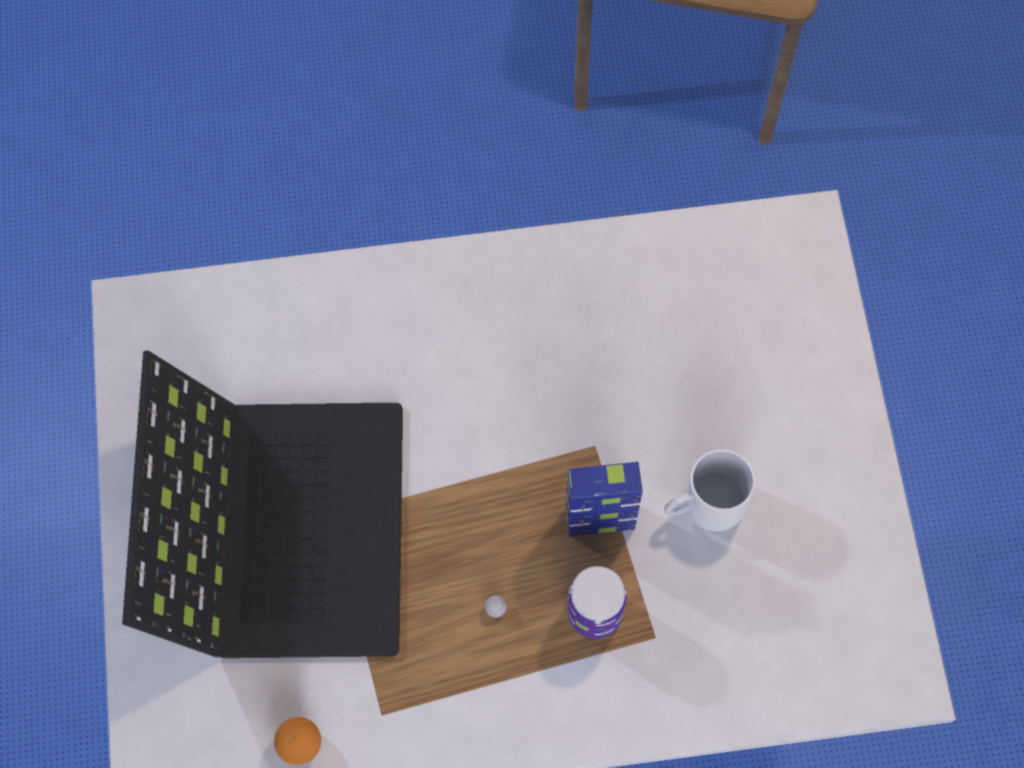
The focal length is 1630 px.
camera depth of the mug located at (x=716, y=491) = 2.22 m
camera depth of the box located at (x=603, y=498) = 2.05 m
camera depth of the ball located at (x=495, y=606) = 2.14 m
